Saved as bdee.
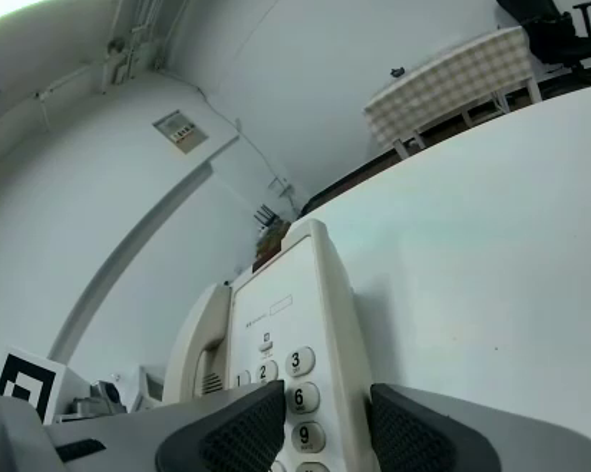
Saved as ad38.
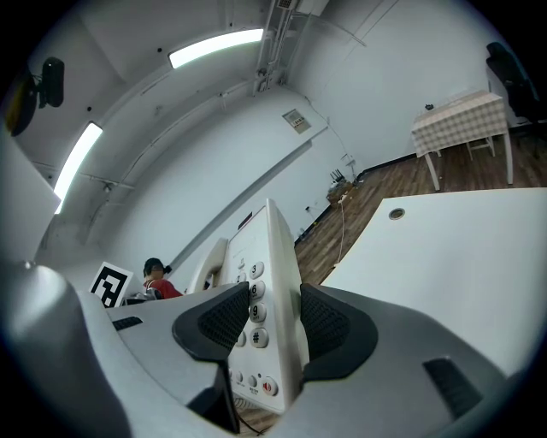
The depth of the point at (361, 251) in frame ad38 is 1.3 ft.
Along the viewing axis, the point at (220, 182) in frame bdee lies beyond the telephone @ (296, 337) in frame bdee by 8.0 ft.
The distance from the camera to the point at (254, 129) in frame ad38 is 6.9 ft.
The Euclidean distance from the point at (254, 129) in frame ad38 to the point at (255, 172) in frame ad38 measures 2.8 ft.
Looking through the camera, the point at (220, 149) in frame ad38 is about 6.6 ft away.
